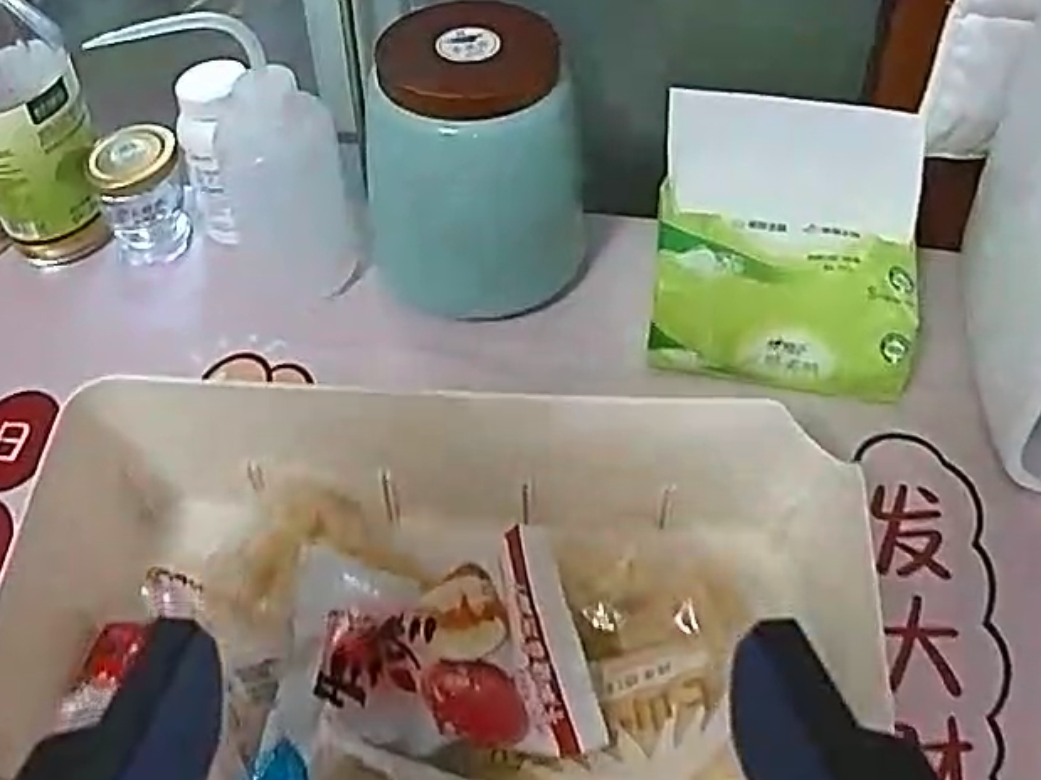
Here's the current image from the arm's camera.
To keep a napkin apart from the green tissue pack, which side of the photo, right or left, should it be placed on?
Left.
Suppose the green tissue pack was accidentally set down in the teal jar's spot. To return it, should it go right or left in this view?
Right.
